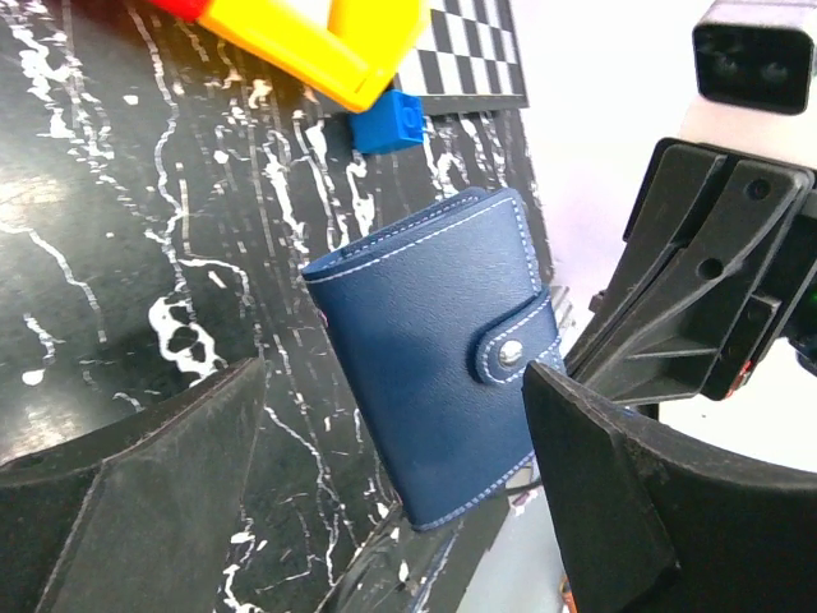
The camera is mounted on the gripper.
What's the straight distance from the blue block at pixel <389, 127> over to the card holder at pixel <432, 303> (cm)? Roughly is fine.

21 cm

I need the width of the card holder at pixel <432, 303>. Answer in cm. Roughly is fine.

7 cm

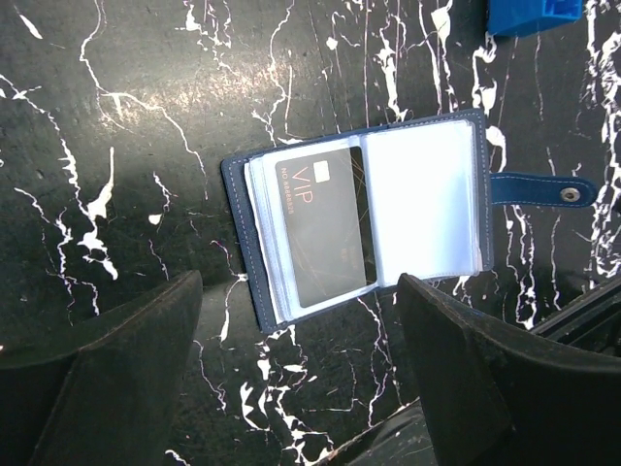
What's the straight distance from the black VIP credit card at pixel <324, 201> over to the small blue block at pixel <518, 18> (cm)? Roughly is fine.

16 cm

